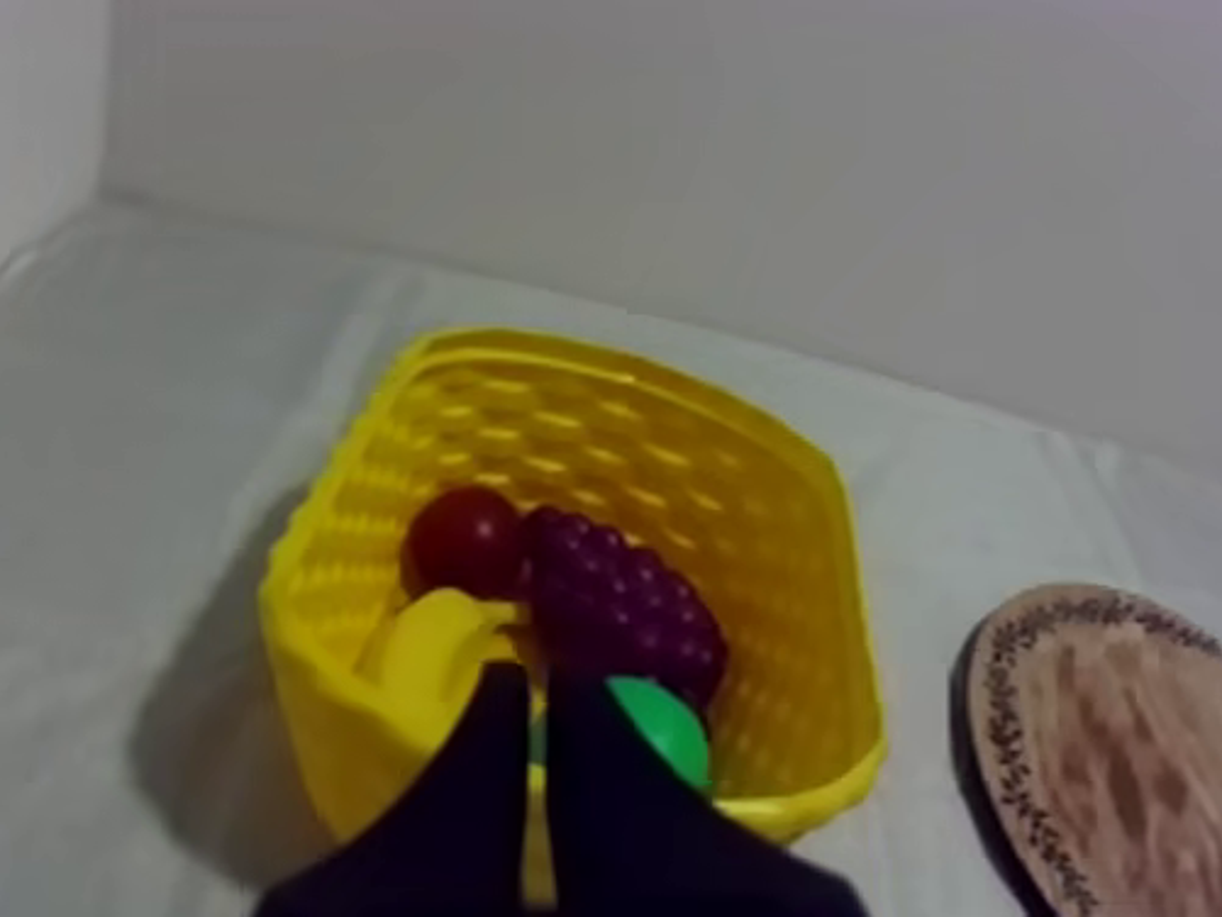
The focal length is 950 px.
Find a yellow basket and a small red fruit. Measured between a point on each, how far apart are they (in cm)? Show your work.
Yellow basket: at (537, 415), depth ≈ 41.7 cm
Small red fruit: at (462, 542), depth ≈ 39.7 cm
Gap in the image plane ≈ 6.3 cm
Depth gap = 41.7 - 39.7 = 2.0 cm
Straight-line distance = √(gap in the image plane² + depth gap²) = √(6.3² + 2.0²) = 6.6 cm
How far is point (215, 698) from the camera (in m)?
0.350
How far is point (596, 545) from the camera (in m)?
0.406
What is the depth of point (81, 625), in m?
0.366
